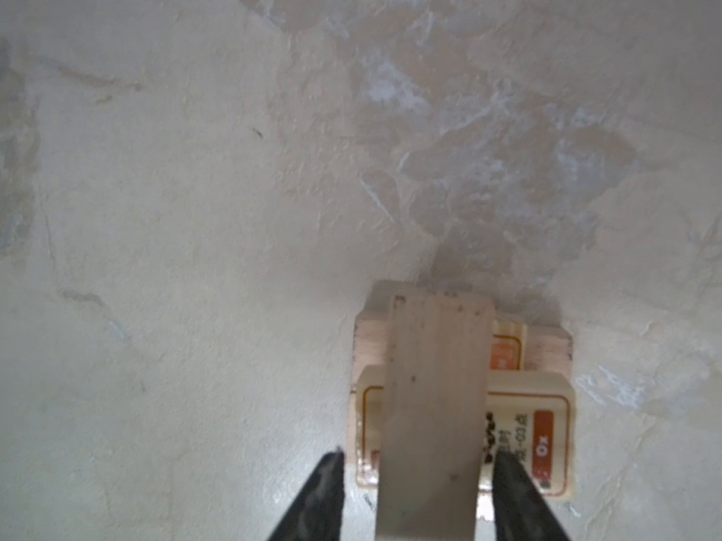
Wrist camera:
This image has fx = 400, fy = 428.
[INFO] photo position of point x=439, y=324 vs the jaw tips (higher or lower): Higher
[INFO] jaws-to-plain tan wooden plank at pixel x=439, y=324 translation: Right by 0.6 centimeters, up by 3.2 centimeters, forward by 1.4 centimeters
